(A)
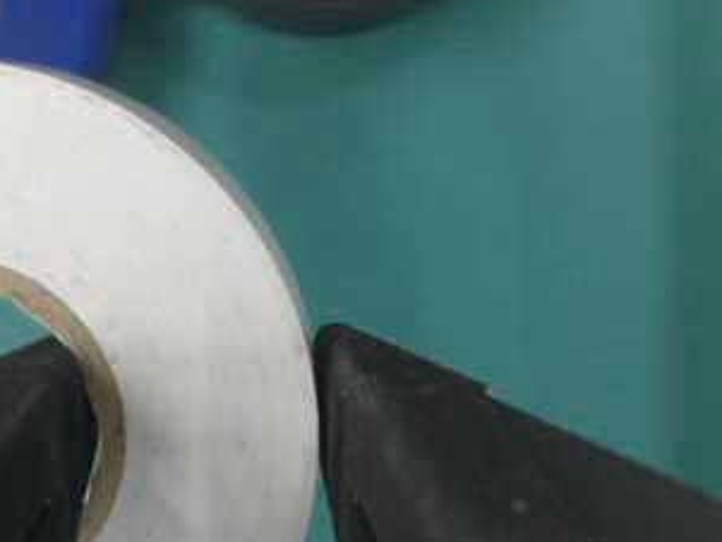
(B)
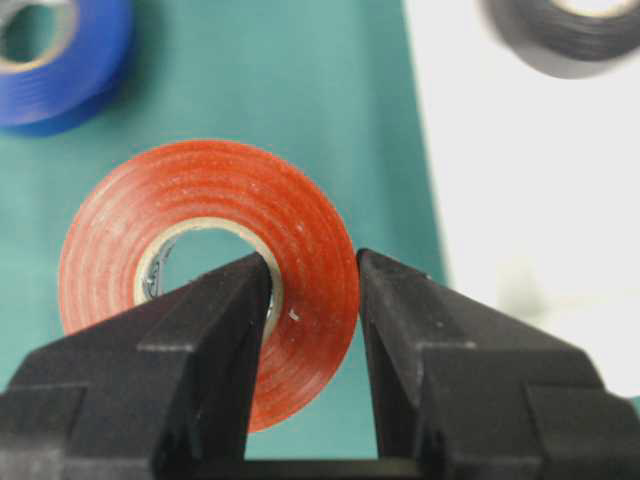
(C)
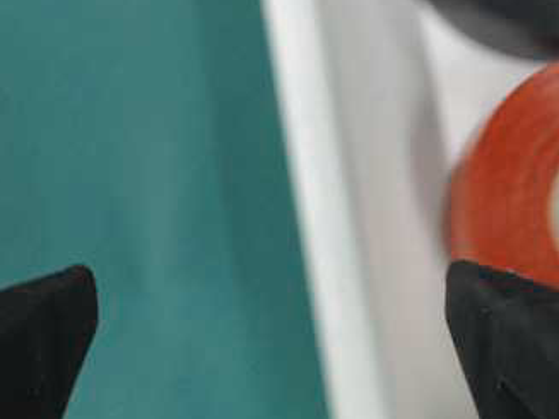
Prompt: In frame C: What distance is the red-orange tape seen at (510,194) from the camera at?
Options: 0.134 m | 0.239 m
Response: 0.239 m

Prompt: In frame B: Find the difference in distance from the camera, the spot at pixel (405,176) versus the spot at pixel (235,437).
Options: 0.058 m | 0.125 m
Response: 0.125 m

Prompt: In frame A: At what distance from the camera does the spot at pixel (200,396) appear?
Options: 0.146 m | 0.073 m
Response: 0.146 m

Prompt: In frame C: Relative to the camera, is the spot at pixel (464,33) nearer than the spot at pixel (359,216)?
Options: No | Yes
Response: No

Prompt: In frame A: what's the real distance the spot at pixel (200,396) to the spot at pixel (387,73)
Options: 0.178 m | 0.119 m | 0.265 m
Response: 0.119 m

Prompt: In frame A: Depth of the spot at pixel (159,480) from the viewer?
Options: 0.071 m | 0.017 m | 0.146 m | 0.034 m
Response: 0.146 m

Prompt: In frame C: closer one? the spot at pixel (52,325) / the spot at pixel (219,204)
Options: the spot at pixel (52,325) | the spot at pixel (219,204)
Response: the spot at pixel (52,325)

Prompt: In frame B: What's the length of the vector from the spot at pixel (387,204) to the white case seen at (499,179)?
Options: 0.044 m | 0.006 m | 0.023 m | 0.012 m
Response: 0.044 m

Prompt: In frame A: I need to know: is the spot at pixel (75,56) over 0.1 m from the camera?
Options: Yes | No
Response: Yes

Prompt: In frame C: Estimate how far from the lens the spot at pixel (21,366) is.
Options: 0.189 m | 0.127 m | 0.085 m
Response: 0.127 m

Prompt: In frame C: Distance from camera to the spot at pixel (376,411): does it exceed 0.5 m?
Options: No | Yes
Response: No

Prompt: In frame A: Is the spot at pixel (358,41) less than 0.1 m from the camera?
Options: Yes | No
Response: No

